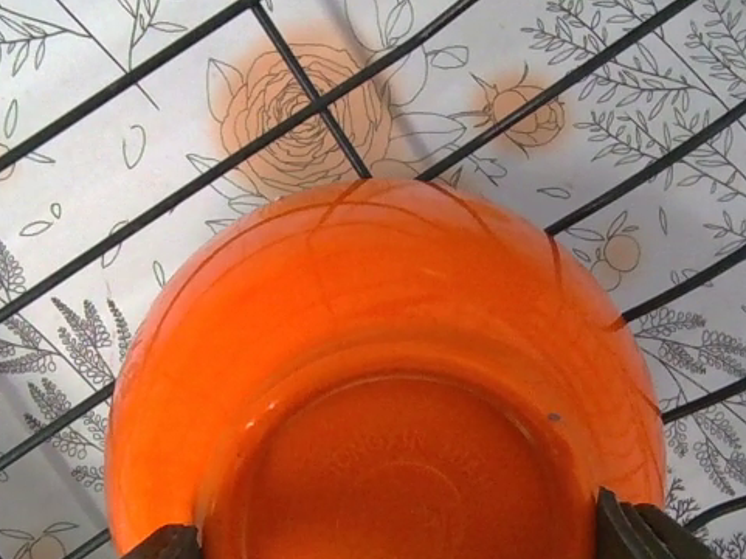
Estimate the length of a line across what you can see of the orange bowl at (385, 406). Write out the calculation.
Actual size ~ 9.0 cm
Opposite edges: (110, 434), (659, 434)
Size in the image = 659 - 110 = 549 px
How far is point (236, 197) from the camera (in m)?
0.17
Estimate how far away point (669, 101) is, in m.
0.18
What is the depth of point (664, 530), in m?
0.08
